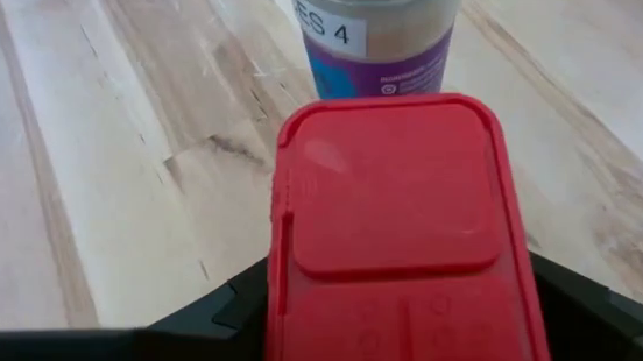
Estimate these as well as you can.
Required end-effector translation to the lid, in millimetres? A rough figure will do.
5 mm to the left, then 24 mm up, then 31 mm back.
